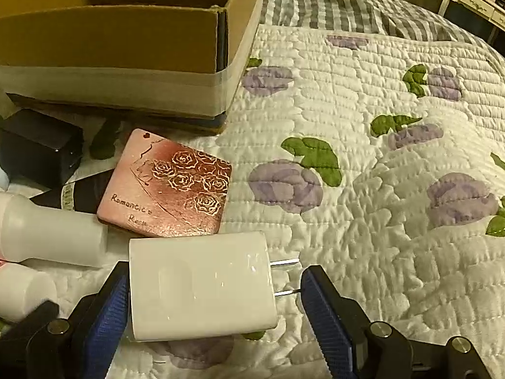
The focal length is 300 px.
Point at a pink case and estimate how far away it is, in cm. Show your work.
Location: (167, 188)
Edge pixels: (114, 172), (222, 211)
Apparent size = sqrt((222 - 114)^2 + (211 - 172)^2) = 115 px
Actual size ≈ 6.7 cm
Distance = focal length * actual size / apparent size = 300 * 6.7 / 115 = 17.5 cm
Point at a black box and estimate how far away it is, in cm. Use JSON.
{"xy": [40, 149], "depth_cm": 18.4}
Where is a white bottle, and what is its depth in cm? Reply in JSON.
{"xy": [7, 289], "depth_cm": 12.7}
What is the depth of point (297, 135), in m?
0.212
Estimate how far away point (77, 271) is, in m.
0.162
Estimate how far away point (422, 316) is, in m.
0.094
